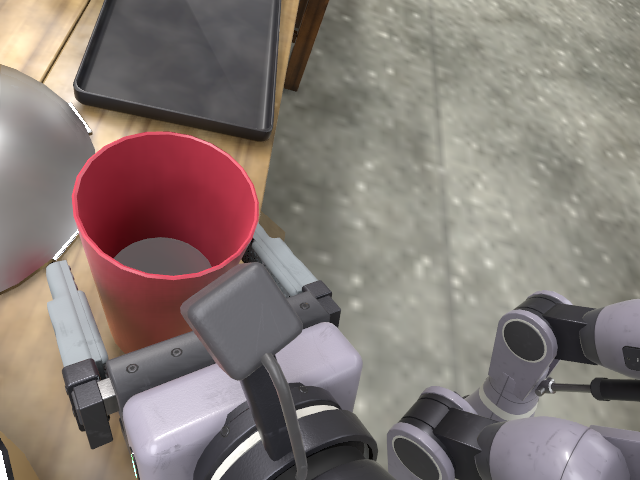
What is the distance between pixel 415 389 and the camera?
1256 millimetres

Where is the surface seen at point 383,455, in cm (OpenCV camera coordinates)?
(14.4, 48.9, 114.7)

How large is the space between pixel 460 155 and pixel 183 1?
139.4 centimetres

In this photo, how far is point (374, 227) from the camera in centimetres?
148.3

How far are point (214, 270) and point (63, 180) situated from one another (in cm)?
21.4

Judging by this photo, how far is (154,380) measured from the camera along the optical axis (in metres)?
0.195

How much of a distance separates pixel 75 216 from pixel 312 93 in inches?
61.48

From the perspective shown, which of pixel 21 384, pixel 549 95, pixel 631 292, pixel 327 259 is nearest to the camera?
pixel 21 384

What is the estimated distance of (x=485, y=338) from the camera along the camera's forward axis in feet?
4.594

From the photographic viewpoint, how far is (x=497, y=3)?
2434 mm

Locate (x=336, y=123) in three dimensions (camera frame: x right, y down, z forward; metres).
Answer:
(0.054, -0.383, 1.662)

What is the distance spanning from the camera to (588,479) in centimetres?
53.9

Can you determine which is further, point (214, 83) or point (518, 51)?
point (518, 51)

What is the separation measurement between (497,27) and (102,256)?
2488 mm

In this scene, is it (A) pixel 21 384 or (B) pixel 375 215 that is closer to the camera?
(A) pixel 21 384

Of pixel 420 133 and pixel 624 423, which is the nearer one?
pixel 624 423

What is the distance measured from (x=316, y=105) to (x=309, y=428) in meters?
1.589

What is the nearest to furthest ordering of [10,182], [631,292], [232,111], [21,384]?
[21,384] < [10,182] < [232,111] < [631,292]

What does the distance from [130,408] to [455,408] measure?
635 mm

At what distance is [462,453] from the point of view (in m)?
0.678

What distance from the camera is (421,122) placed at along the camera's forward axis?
1798mm

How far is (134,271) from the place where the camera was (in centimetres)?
21.4

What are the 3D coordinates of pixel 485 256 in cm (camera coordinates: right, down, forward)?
(51.0, 5.1, 155.9)
